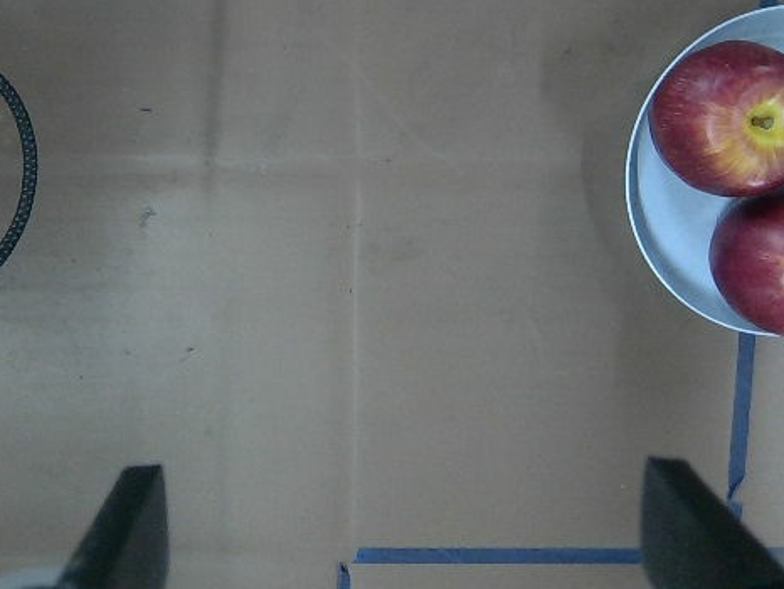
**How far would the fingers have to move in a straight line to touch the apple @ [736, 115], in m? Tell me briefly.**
About 0.295 m.

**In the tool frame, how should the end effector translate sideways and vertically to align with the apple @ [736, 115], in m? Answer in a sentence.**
Move the gripper 0.175 m right and 0.076 m up.

